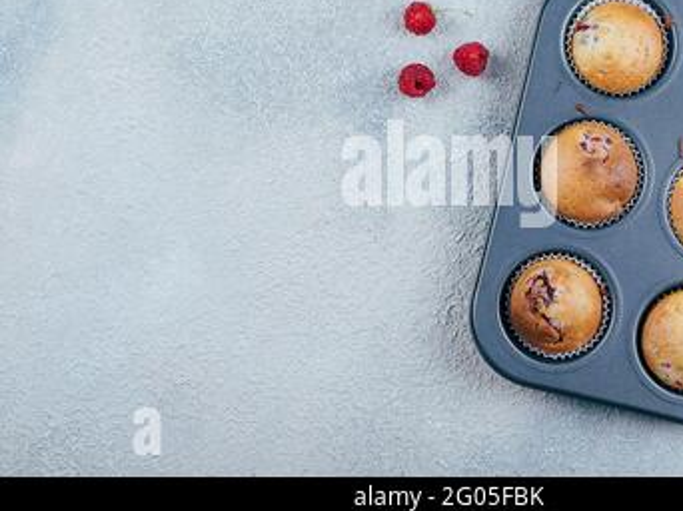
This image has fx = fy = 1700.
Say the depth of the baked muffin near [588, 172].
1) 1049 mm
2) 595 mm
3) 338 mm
1)
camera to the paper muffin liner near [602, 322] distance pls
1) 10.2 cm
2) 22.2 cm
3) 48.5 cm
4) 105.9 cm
4)
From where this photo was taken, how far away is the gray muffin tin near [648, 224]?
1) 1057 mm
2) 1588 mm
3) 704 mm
1)
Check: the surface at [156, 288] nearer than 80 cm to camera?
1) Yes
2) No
2)
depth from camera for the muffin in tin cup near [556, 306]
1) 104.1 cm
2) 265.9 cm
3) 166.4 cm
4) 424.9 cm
1)
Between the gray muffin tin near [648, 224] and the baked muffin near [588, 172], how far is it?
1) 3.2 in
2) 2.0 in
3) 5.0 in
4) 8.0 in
2)
